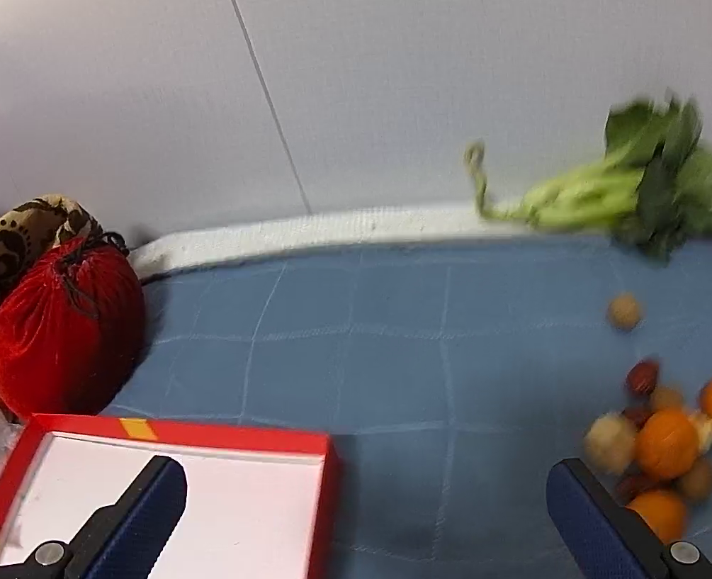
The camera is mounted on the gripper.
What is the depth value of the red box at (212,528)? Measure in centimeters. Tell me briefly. The red box at (212,528) is at a depth of 21.3 centimeters.
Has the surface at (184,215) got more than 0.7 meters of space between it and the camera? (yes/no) no
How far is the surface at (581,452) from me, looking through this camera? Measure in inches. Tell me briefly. The camera is separated from the surface at (581,452) by 8.0 inches.
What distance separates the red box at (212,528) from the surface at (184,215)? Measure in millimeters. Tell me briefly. Between the red box at (212,528) and the surface at (184,215), the distance is 336 millimeters.
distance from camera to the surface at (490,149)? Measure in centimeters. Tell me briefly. The surface at (490,149) lies at roughly 34.8 centimeters from the camera.
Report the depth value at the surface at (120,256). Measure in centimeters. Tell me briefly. The estimated depth of the surface at (120,256) from the camera is 34.5 centimeters.
